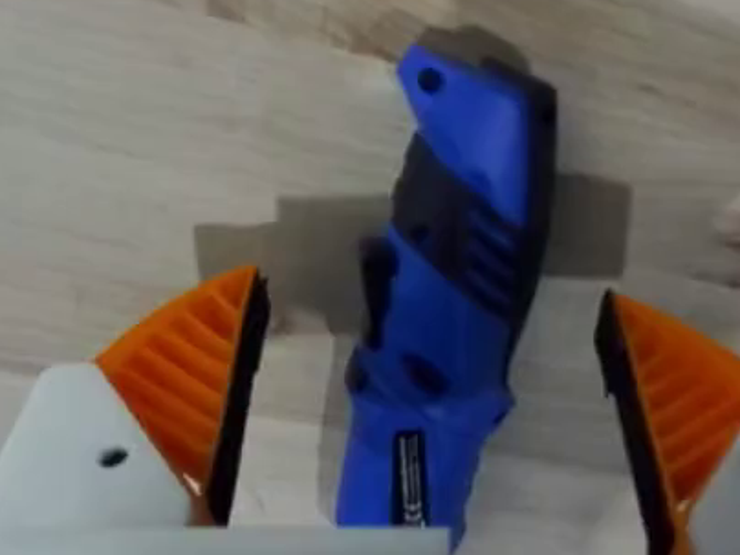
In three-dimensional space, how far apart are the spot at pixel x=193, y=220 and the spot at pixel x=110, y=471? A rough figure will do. 10 cm.
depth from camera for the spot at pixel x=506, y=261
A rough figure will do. 19 cm.
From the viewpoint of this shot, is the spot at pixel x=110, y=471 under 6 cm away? No.
